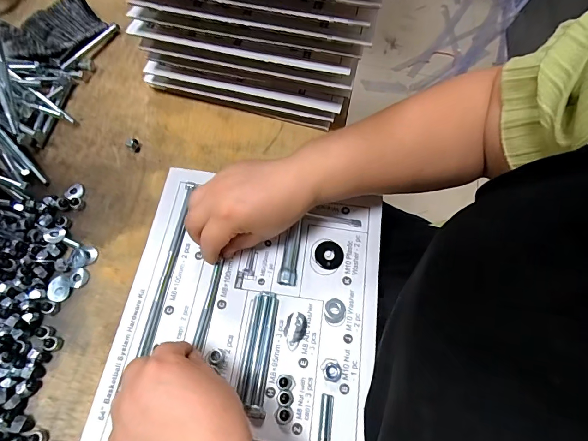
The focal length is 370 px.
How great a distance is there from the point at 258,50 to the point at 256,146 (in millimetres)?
111

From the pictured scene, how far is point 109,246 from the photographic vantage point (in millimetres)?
383

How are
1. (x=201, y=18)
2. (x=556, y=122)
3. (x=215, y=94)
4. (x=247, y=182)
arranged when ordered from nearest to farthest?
1. (x=556, y=122)
2. (x=247, y=182)
3. (x=201, y=18)
4. (x=215, y=94)

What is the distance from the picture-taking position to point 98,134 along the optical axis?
0.444 metres

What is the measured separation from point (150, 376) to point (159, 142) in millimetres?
290

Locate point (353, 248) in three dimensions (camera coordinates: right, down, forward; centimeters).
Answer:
(6.3, 2.9, 38.7)

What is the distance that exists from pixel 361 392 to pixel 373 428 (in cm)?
6.7

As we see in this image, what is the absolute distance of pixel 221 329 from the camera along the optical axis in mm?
348

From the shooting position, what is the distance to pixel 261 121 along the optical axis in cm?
47.2

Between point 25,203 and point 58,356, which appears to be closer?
point 58,356

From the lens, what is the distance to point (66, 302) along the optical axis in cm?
35.5

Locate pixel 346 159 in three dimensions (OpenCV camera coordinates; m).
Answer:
(0.047, -0.054, 0.325)

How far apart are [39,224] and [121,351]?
0.162 meters

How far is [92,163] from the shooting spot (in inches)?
16.82

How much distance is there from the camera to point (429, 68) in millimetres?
1570

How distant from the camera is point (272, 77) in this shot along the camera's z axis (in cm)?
40.4

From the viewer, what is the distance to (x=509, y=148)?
28.9 cm

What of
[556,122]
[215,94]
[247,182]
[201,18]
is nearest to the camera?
[556,122]

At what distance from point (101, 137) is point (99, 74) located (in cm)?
10.7

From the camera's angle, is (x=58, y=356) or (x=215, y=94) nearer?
(x=58, y=356)

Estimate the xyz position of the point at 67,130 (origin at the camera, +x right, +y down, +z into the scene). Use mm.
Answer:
(-276, -110, 446)

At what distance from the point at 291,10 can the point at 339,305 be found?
0.278 m

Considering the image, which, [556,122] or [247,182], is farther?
[247,182]
